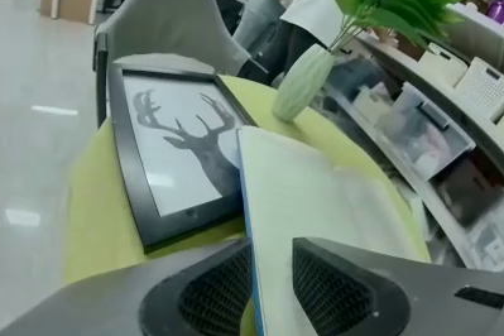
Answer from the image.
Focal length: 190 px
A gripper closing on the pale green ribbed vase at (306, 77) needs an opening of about 5.3cm.
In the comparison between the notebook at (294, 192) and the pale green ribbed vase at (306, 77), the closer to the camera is the notebook.
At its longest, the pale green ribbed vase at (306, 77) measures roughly 12.4cm.
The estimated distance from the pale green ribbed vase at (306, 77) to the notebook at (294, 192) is 18.4cm.
